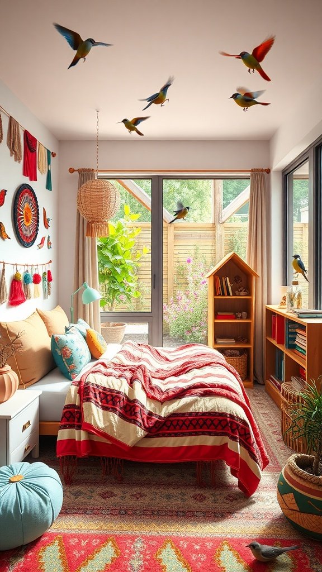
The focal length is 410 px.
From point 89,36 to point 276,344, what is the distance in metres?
3.17

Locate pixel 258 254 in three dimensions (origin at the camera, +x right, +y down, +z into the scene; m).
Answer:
(1.17, -0.38, 4.88)

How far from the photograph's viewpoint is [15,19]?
250cm

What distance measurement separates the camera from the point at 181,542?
2029 mm

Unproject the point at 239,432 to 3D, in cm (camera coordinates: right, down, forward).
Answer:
(48, 89, 248)

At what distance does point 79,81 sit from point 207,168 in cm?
202

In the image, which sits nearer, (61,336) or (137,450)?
(137,450)

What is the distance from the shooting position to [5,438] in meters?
2.41

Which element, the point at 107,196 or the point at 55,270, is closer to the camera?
the point at 107,196

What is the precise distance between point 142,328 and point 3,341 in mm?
2305

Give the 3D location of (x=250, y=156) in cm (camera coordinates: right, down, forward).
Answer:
(107, -156, 491)

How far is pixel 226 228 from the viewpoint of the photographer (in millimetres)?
5074

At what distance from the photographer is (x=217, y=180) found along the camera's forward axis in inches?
199

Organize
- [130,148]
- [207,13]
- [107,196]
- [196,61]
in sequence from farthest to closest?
[130,148]
[107,196]
[196,61]
[207,13]

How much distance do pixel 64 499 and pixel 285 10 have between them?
10.4ft

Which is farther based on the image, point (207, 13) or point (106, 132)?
point (106, 132)

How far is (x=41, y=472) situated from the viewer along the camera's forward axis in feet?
7.07

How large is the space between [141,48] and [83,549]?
3.05m

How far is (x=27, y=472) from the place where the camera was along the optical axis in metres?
2.16

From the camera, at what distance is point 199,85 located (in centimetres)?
339

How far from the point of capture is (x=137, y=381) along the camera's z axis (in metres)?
2.79

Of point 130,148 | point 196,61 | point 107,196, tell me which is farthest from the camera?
point 130,148

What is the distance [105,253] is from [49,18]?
9.00ft
